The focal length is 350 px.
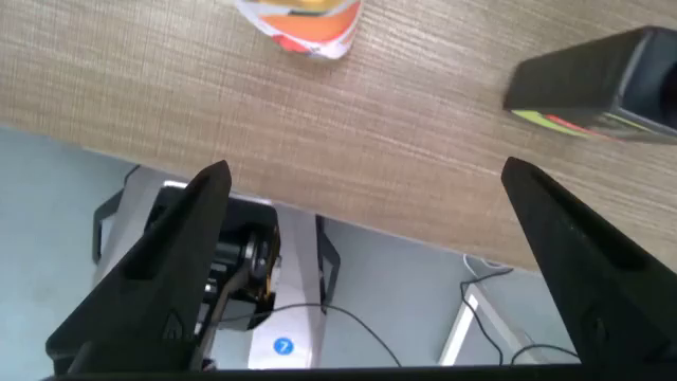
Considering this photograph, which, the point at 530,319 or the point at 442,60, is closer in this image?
the point at 442,60

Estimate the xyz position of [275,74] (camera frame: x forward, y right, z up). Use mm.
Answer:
(223, -41, 74)

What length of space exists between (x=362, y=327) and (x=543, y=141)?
97.2 cm

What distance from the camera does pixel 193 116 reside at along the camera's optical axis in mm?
229

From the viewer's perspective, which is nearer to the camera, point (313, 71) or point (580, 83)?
point (580, 83)

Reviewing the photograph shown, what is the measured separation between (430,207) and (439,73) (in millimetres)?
91

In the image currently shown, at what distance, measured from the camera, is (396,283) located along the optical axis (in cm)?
105.2

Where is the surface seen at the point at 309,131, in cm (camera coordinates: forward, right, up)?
(23.2, -2.0, 3.8)

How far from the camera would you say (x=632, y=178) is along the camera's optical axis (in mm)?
238

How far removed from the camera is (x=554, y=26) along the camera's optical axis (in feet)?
0.713

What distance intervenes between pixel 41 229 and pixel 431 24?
1.293 meters

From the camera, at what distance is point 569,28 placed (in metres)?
0.218

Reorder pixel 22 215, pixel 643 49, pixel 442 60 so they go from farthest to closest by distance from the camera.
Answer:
pixel 22 215
pixel 442 60
pixel 643 49

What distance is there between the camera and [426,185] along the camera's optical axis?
24.0cm

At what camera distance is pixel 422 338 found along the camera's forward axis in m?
1.078

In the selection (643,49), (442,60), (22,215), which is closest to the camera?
(643,49)

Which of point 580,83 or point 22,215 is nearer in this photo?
point 580,83

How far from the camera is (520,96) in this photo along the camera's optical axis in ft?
0.686

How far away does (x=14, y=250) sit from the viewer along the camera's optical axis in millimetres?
1050

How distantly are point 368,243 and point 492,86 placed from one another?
84.1cm

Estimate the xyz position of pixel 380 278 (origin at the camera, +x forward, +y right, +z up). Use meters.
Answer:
(1.051, 0.125, -0.276)

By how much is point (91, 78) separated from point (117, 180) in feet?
3.072
